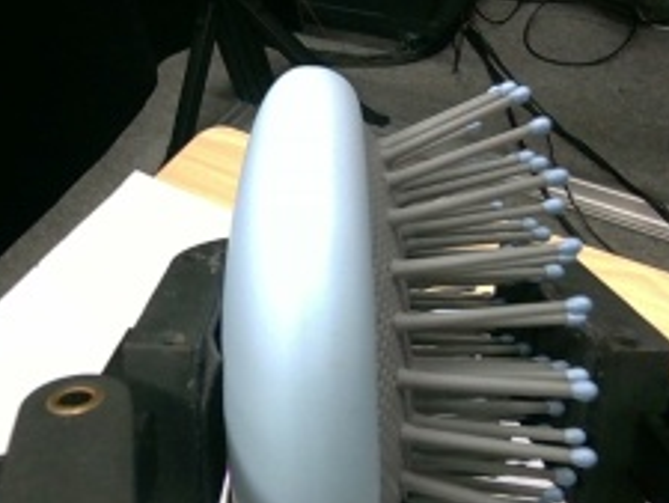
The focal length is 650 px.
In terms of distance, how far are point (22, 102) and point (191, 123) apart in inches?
15.25

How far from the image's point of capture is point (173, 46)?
1.624 m

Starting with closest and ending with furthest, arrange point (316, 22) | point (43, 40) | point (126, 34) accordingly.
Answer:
point (43, 40) → point (126, 34) → point (316, 22)

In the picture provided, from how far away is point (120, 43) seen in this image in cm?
143.0

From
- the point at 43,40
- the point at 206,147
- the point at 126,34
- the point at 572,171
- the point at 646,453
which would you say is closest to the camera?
the point at 646,453

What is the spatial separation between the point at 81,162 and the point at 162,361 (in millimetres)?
1482

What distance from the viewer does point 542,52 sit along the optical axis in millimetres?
1592

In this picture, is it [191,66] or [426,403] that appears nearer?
[426,403]

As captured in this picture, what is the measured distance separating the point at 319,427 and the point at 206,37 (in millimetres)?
1531

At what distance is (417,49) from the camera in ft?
5.376

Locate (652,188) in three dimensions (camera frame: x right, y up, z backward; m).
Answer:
(0.616, 0.121, -1.273)

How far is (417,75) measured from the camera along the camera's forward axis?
1.627m

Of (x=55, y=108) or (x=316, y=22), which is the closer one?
(x=55, y=108)

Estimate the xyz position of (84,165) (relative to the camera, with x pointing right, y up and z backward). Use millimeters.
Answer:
(-569, 196, -1449)

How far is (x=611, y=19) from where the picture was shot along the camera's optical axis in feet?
5.291

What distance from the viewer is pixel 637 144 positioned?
135.1 centimetres

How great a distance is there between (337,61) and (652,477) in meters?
1.719

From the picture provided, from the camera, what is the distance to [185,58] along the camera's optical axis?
5.832ft

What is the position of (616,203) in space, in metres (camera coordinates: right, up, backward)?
(0.541, 0.091, -1.259)

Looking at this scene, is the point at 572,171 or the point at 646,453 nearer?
the point at 646,453

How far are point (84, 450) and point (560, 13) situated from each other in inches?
72.08

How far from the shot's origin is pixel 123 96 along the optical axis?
4.905ft
